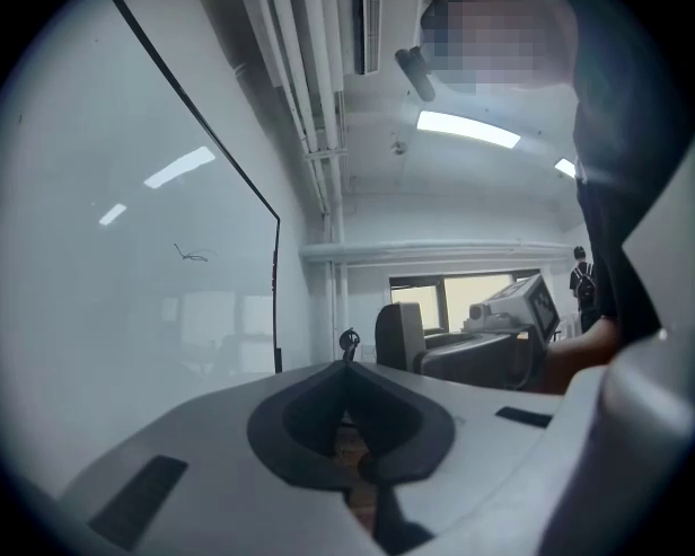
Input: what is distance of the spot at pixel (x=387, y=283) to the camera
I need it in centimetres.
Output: 243.9 centimetres
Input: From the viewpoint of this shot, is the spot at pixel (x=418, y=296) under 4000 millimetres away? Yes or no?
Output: yes
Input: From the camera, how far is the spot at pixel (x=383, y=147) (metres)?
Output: 1.915 metres
